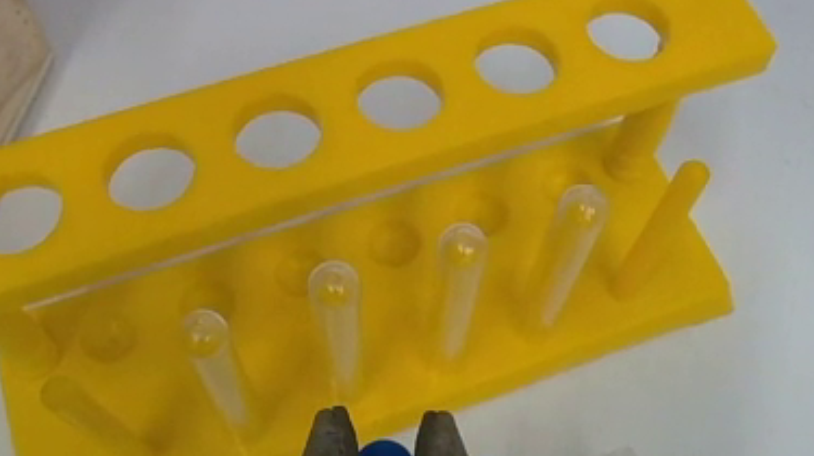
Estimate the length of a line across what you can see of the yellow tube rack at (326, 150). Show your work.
True span ≈ 11.2 cm
Opposite edges: (288, 63), (396, 428)
Apparent span = √((396 - 288)² + (428 - 63)²) = 381 px
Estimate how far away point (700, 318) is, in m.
0.284
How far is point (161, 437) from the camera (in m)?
0.253
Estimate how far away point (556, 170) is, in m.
0.293
